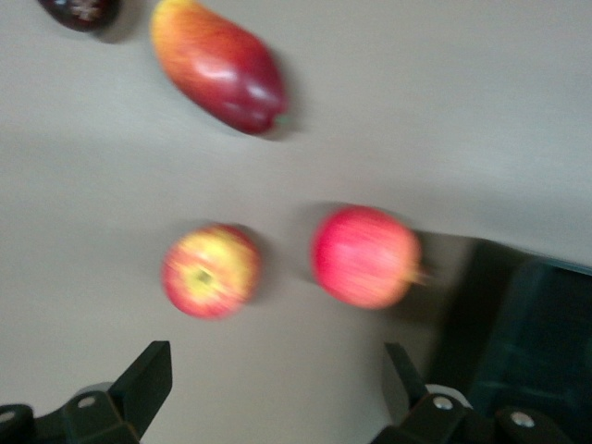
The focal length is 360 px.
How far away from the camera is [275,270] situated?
32.7cm

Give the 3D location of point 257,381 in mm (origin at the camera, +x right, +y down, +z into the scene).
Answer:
(-41, 153, 351)

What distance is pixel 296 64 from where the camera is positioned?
29.2 cm

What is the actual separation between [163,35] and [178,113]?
6.7cm

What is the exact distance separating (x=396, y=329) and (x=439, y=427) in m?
0.24

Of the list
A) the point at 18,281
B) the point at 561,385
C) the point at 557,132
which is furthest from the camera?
the point at 18,281

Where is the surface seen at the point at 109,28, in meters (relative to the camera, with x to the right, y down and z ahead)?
(-0.160, -0.167, 0.300)

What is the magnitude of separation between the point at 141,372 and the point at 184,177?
221mm

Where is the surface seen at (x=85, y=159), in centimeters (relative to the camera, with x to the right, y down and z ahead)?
(-19.3, -6.0, 32.2)

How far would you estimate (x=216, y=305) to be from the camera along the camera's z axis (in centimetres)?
26.9

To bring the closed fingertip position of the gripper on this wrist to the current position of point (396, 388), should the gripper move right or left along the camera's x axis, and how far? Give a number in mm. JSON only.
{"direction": "right", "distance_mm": 45}

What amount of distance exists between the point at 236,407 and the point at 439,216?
0.27 meters

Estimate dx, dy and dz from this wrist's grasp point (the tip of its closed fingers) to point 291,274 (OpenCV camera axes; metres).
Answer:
(0.004, -0.018, 0.162)

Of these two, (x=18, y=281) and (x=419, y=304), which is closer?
(x=419, y=304)

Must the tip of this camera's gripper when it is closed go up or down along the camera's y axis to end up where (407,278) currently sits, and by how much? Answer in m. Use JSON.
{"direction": "up", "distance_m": 0.024}

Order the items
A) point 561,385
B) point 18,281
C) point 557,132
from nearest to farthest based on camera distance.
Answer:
point 557,132
point 561,385
point 18,281

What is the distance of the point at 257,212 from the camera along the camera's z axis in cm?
31.8

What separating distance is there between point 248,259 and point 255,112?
0.11m

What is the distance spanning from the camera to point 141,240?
1.091 ft

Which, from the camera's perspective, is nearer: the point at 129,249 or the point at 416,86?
the point at 416,86

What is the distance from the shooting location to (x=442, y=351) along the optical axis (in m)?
0.31

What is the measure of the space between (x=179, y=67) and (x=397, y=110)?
0.17 m

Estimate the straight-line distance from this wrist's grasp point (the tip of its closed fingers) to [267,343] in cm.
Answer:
18.6

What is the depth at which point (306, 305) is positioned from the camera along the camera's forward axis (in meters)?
0.33

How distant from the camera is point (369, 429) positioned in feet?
1.15

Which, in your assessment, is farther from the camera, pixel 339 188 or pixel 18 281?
pixel 18 281

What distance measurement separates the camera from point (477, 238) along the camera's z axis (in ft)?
1.00
